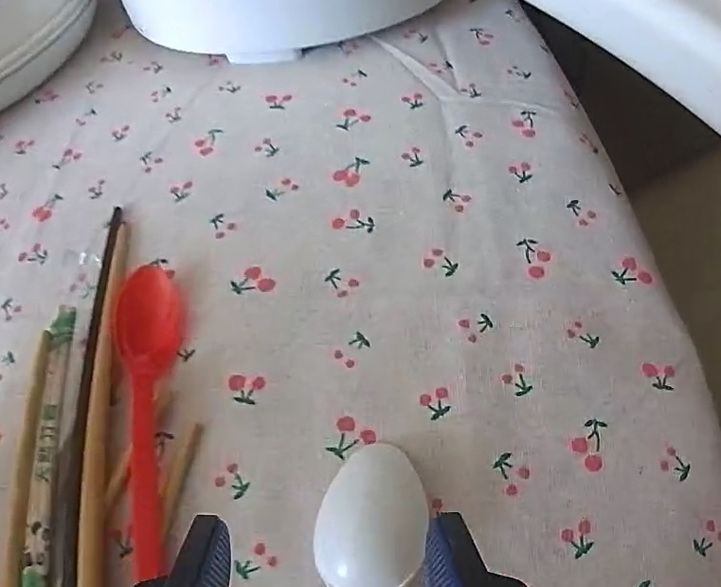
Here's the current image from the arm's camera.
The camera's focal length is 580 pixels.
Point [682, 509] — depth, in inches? 6.4 inches
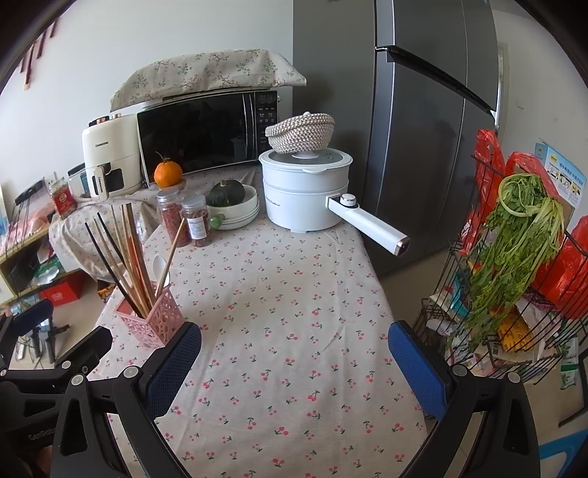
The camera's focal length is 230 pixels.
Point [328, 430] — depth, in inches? 8.7 inches
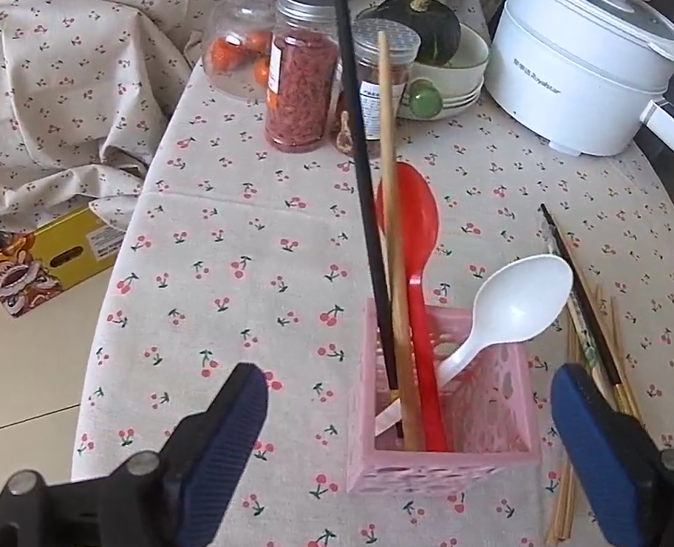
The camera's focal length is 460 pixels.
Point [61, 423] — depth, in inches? 20.5 inches
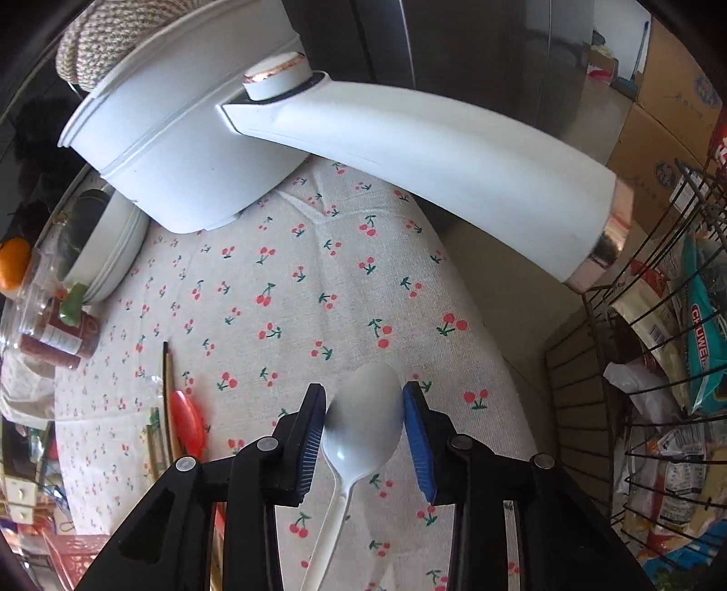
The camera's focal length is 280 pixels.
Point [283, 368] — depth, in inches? 6.5 inches
